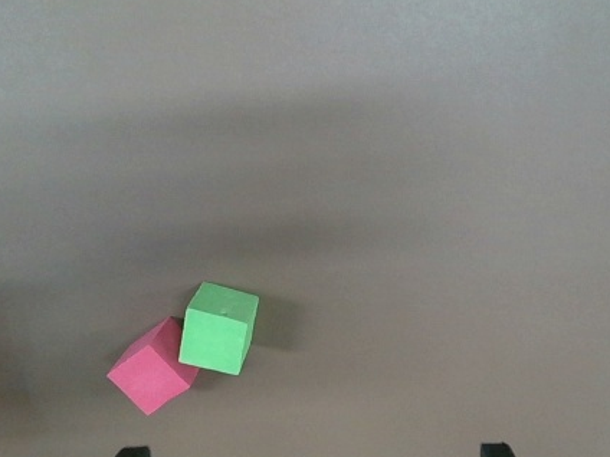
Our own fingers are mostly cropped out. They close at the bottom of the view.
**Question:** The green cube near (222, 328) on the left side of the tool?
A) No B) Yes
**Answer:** B)

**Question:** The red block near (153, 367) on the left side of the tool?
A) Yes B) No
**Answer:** A)

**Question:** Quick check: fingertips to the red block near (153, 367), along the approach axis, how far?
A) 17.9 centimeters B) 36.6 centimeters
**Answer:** B)

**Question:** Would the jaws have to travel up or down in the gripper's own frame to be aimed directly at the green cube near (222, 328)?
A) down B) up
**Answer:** A)

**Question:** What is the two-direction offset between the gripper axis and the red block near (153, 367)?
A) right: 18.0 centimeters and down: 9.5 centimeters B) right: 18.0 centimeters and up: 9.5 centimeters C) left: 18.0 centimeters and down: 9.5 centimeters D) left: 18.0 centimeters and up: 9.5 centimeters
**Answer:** C)

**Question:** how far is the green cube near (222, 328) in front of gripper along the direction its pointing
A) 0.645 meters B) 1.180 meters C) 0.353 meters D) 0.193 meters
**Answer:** C)

